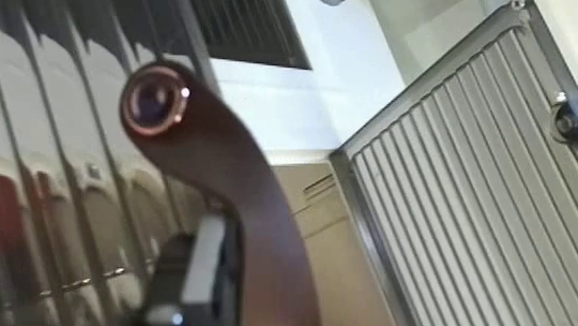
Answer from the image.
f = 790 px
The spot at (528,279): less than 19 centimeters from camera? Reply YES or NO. NO
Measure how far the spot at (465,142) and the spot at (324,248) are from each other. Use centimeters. Approximately 18.2 centimeters.
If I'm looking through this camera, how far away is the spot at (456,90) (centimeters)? It's about 42.9 centimeters away.
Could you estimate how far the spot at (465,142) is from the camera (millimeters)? Its depth is about 434 millimeters.
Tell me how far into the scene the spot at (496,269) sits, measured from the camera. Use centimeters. Roughly 44.0 centimeters from the viewpoint.
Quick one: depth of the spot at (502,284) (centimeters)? Depth: 43.9 centimeters.
